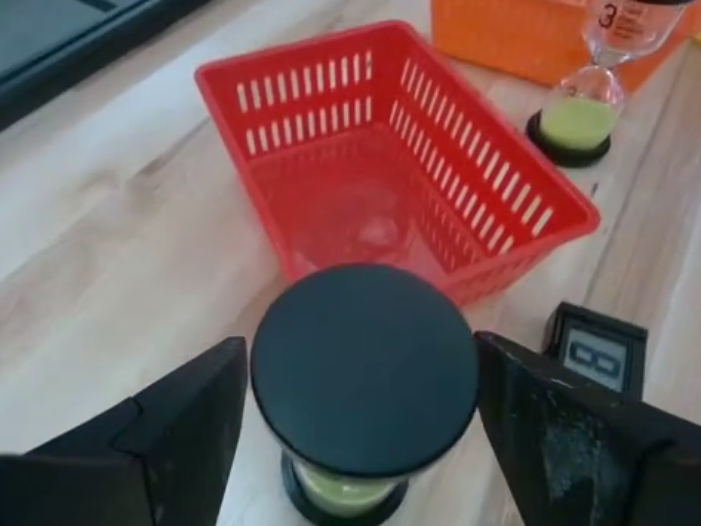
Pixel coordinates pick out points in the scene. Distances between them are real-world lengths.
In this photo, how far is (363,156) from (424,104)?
44 millimetres

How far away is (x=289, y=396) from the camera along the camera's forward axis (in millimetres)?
88

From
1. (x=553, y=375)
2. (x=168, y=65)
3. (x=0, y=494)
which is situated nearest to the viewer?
(x=0, y=494)

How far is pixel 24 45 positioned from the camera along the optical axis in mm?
1811

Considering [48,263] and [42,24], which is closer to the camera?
[48,263]

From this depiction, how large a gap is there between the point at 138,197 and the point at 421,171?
15.3 cm

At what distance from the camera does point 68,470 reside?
0.041 metres

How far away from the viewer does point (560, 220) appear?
0.187m

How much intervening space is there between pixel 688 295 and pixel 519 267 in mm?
103

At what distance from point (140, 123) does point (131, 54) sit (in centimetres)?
7.9

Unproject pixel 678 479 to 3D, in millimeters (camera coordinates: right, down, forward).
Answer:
(36, 24, 55)

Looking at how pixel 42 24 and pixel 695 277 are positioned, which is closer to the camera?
pixel 695 277

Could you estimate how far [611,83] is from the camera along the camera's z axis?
0.249 metres

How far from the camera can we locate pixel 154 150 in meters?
0.271

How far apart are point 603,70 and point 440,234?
114 mm

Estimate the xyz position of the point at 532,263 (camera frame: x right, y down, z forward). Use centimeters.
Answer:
(6.8, 0.0, 18.5)

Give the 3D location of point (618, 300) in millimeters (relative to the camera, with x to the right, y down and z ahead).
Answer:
(122, 17, 226)

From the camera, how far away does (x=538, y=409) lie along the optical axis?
8.1cm

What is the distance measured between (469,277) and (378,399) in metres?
0.086

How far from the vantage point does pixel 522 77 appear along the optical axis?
31.9 cm

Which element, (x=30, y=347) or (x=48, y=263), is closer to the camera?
(x=30, y=347)

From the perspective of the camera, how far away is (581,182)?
0.269 metres

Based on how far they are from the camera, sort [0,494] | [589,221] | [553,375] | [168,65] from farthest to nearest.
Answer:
[168,65] → [589,221] → [553,375] → [0,494]
